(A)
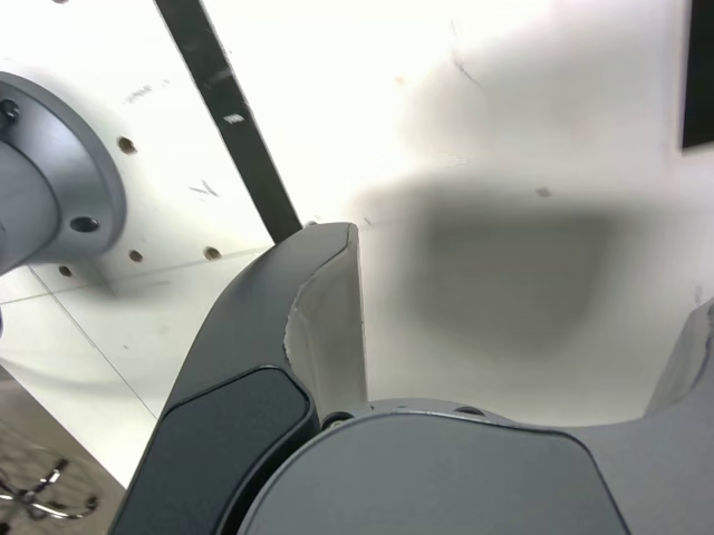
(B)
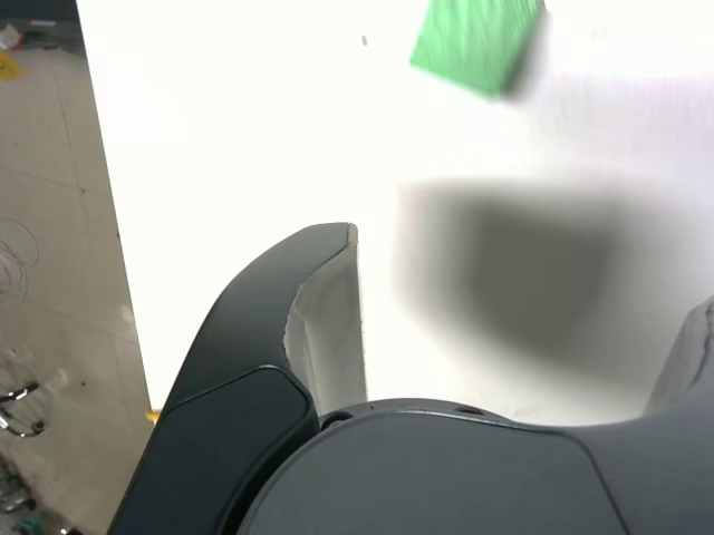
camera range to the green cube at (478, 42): 167 mm
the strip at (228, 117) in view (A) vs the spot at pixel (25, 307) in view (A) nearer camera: the strip at (228, 117) in view (A)
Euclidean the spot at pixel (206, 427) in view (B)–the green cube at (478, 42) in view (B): 166 mm
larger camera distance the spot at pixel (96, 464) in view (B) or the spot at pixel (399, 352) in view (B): the spot at pixel (96, 464) in view (B)
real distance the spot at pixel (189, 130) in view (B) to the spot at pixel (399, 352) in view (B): 203 mm
